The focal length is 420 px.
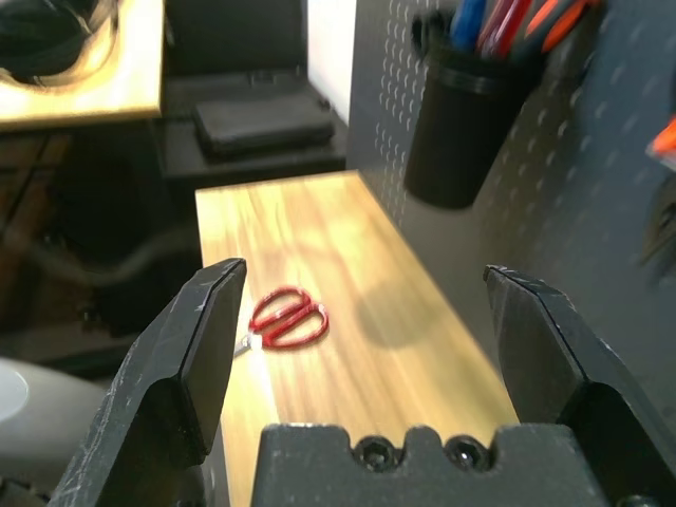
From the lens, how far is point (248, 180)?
98.9 centimetres

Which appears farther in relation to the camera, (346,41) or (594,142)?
(346,41)

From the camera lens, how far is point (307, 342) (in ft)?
1.559

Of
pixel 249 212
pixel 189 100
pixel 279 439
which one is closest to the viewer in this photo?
pixel 279 439

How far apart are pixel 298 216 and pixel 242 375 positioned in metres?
0.294

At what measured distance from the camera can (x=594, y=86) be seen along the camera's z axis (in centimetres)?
28.4

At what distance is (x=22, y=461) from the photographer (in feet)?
1.175

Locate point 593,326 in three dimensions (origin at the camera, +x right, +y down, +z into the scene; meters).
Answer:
(0.202, 0.056, 0.317)

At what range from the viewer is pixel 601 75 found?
277 millimetres

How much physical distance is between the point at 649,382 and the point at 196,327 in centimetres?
32.0

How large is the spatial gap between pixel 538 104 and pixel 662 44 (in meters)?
0.099

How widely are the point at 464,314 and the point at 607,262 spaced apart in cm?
21.7

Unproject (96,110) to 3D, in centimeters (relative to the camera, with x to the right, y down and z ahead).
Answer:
(-37.2, -23.0, 65.8)

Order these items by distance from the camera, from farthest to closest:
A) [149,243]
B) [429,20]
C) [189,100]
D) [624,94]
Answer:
[189,100] → [149,243] → [429,20] → [624,94]

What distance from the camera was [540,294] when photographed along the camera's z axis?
100 mm

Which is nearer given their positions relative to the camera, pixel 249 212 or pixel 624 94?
pixel 624 94

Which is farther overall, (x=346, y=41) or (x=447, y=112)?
(x=346, y=41)

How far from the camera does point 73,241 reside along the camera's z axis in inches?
35.85

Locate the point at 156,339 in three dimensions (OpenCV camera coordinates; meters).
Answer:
(-0.035, 0.017, 0.083)

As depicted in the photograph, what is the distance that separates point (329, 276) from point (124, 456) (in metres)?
0.498

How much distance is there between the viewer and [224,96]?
4.261ft

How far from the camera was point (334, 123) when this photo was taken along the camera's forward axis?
117.2 centimetres

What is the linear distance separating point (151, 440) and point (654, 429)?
8.5cm
